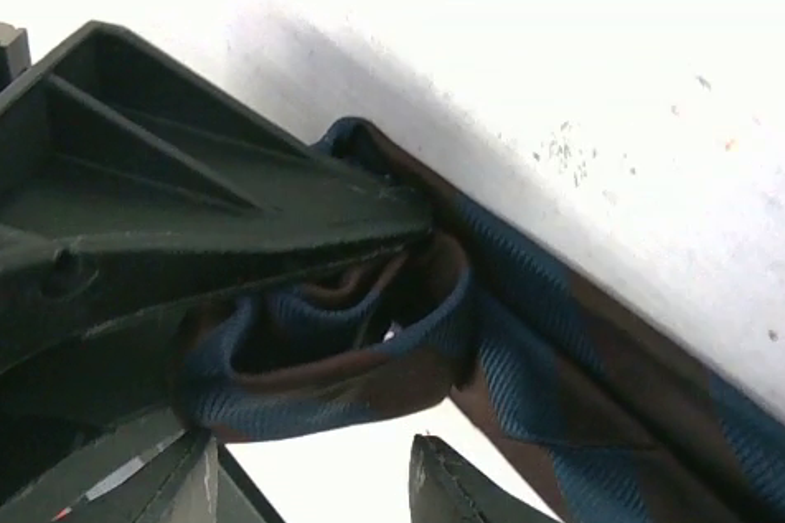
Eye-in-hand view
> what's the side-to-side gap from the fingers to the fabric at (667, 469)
That's 70 mm right.
